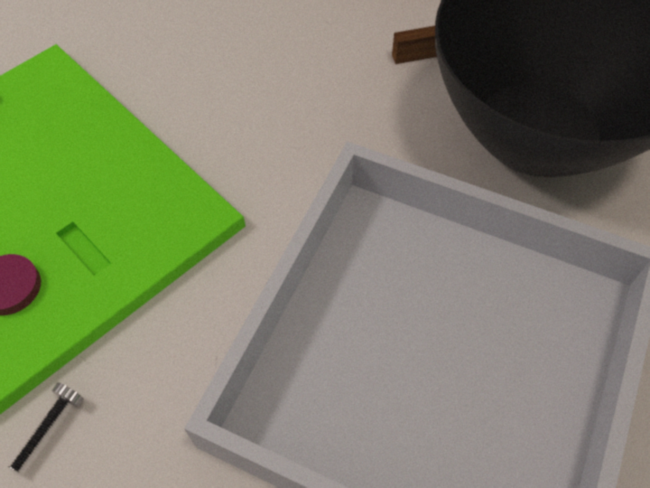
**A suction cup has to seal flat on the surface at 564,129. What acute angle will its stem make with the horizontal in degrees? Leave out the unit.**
90

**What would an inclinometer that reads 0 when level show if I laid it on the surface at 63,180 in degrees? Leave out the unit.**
0

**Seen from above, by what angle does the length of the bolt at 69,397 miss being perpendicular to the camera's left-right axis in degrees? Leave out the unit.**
27

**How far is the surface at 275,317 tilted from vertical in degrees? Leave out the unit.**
1

